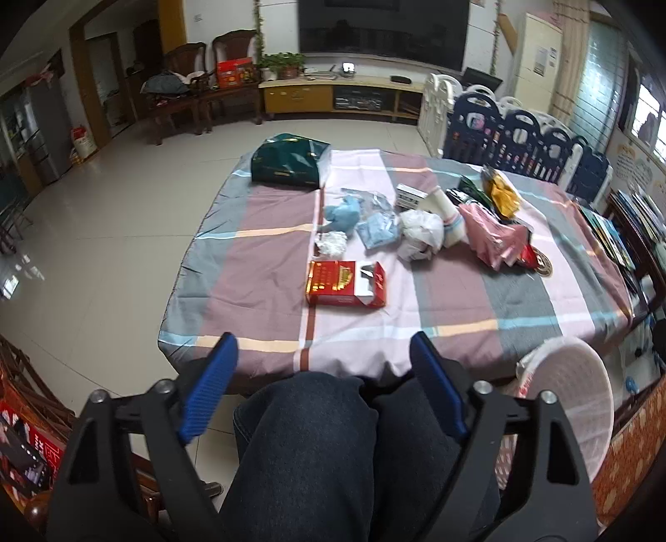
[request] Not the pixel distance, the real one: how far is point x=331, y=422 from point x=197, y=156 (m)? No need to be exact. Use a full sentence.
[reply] The distance of point x=331, y=422 from point x=197, y=156 is about 2.15 m.
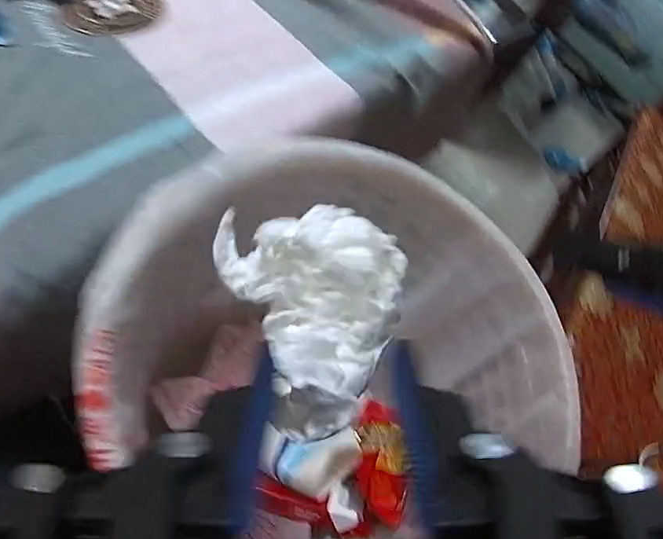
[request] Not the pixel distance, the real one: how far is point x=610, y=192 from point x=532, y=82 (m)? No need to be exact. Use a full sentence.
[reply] The distance of point x=610, y=192 from point x=532, y=82 is about 1.20 m.
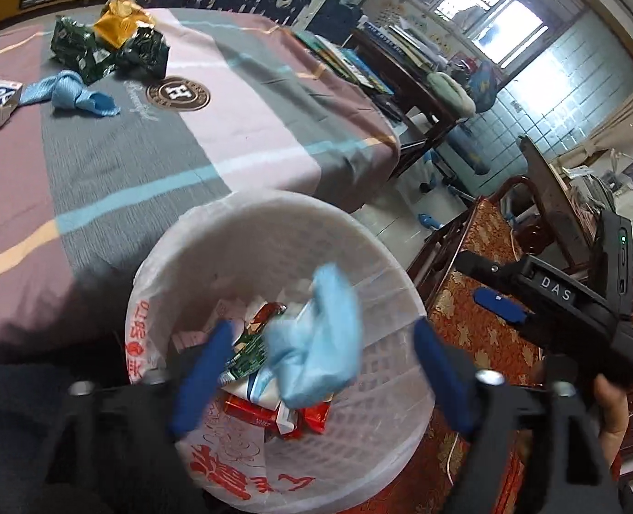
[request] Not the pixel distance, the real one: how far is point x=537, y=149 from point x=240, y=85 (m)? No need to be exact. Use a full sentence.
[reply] The distance of point x=537, y=149 from point x=240, y=85 is about 1.16 m.
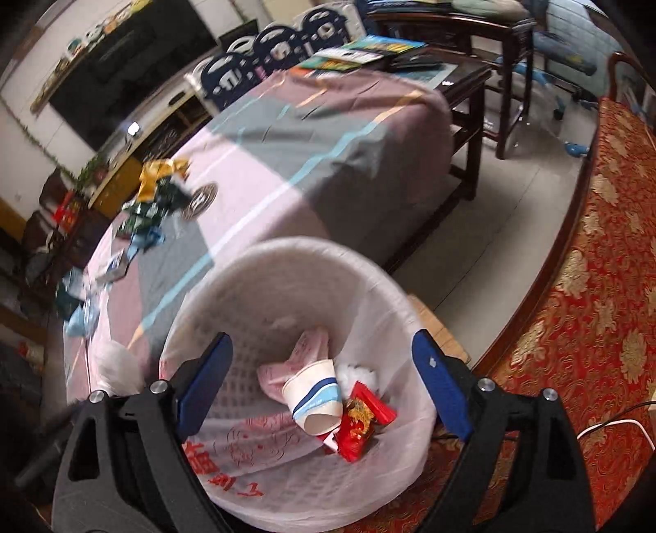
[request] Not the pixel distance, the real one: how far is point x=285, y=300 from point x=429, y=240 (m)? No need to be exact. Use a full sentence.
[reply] The distance of point x=285, y=300 from point x=429, y=240 is about 0.52 m.
